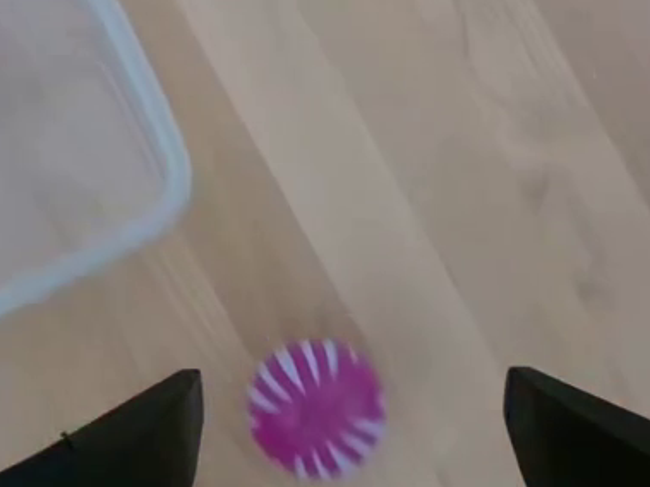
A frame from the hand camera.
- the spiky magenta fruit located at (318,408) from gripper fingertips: 106 mm
